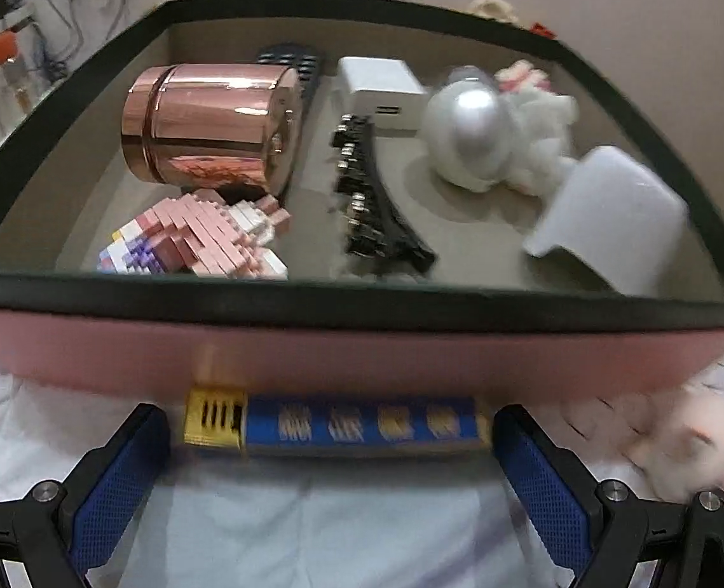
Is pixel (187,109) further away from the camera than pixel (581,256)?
no
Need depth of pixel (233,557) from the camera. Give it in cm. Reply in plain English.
It's about 8.1 cm away.
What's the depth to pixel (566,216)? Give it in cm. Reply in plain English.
Depth: 12.6 cm.
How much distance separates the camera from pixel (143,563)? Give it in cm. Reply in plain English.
Somewhere near 7.4 cm.
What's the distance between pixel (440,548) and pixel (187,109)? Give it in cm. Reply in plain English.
roughly 14.6 cm
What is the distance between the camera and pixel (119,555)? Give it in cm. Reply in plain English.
Close to 7.3 cm.
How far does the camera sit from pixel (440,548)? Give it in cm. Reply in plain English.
9.0 cm or so.
